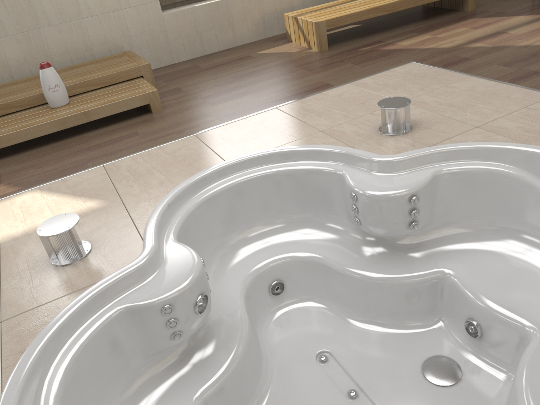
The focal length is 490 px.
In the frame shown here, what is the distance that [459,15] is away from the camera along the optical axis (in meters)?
3.99

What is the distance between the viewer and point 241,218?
2.32m

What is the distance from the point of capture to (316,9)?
4.06 metres

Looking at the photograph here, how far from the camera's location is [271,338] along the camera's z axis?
2169 mm

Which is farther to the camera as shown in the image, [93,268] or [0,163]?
[0,163]

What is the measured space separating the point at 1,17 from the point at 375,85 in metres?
2.67

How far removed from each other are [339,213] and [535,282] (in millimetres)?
834

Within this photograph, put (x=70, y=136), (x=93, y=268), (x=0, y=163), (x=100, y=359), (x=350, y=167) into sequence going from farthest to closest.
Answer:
(x=70, y=136)
(x=0, y=163)
(x=350, y=167)
(x=93, y=268)
(x=100, y=359)

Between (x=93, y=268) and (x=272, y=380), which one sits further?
(x=272, y=380)

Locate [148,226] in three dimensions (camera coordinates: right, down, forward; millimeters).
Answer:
(-460, 91, 1862)

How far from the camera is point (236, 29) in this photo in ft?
14.1

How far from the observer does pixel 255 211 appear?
2.33 meters

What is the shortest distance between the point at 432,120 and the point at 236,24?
2.52 m

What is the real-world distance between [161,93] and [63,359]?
7.79 ft

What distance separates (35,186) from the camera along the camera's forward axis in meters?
2.40

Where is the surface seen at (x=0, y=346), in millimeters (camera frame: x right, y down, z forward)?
(-790, 423, 1447)

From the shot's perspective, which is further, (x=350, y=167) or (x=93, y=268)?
(x=350, y=167)

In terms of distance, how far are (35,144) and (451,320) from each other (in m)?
2.48

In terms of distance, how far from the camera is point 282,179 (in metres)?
2.28

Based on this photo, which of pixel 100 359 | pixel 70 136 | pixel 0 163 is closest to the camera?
pixel 100 359

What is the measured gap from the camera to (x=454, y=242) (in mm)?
2109

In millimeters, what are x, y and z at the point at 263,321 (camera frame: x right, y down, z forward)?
(-30, 539, 2239)

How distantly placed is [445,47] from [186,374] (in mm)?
2705
